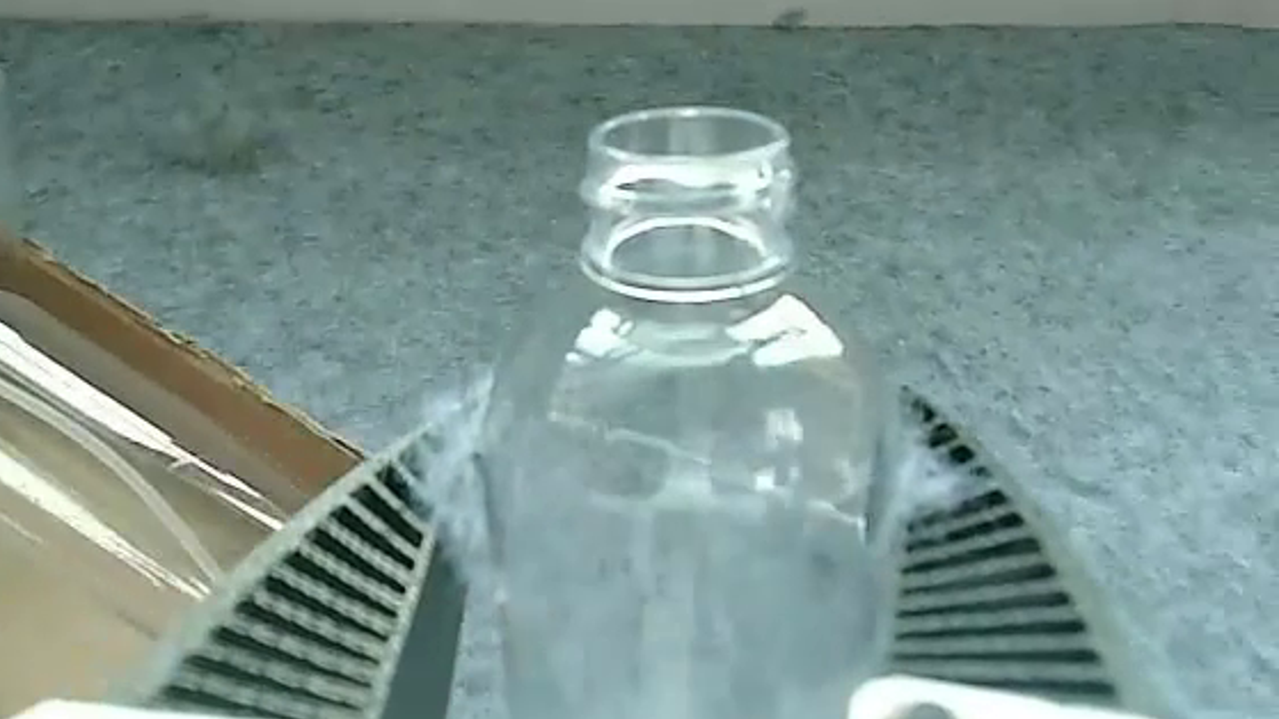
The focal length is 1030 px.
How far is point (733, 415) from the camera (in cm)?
10.8
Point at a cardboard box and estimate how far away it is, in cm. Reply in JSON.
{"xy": [51, 646], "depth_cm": 21.6}
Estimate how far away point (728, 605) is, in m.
0.109
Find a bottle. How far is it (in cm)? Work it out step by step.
Position in the image: (687, 433)
Edges: (479, 465), (888, 465)
Span in pixels = 888 - 479 = 409 px
Actual span ≈ 4.4 cm
Depth = focal length × actual span / span in pixels = 1030 × 4.4 / 409 = 11.1 cm
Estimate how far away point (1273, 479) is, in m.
0.291
